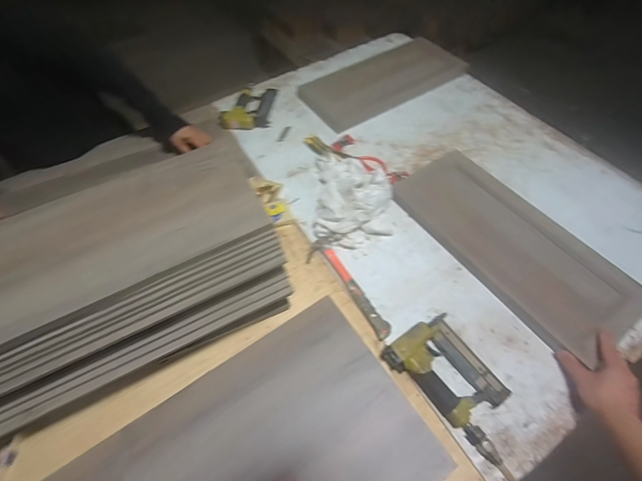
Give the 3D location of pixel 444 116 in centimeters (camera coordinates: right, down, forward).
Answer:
(39.2, -39.5, 106.4)

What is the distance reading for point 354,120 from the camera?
1.120 meters

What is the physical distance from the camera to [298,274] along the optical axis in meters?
0.762

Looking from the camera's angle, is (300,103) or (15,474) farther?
(300,103)

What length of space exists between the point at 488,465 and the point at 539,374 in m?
0.197

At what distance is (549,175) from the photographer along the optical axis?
938 millimetres

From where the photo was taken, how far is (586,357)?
0.612 m

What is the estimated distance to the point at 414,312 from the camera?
71.2 cm

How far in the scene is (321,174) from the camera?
0.910 metres

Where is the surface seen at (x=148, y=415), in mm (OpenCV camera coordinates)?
(-322, 326, 639)

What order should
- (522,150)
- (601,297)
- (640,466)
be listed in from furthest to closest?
1. (522,150)
2. (601,297)
3. (640,466)

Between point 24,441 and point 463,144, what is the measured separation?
120.4 cm

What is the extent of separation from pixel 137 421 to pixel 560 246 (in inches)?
37.11

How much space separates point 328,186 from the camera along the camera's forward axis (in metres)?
0.852

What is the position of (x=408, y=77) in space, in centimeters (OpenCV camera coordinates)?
(29.6, -54.7, 112.8)

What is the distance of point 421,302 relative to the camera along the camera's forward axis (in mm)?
723

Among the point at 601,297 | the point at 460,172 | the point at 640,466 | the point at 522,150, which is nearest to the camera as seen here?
the point at 640,466

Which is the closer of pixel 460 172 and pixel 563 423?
pixel 563 423

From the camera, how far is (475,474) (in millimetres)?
554

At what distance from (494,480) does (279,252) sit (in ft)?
1.678

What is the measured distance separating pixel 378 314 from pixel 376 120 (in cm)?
62.6

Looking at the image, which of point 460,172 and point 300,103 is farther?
point 300,103

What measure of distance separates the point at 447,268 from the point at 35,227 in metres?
0.787
